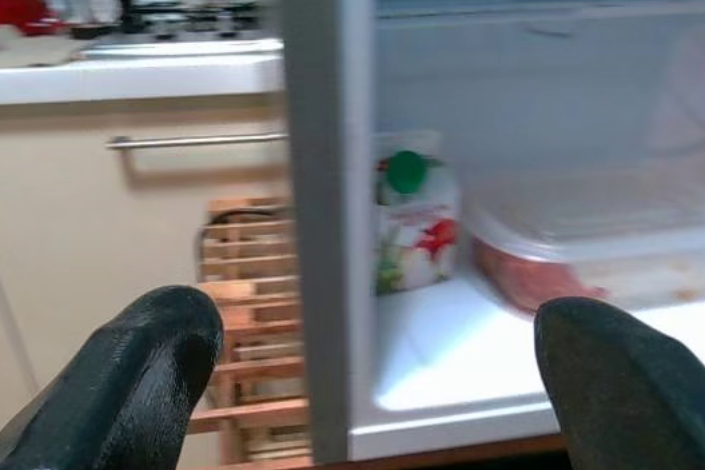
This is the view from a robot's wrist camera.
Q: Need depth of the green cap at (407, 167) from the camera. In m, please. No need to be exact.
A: Looks like 0.36m.
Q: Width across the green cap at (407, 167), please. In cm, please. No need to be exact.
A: 3cm, roughly.
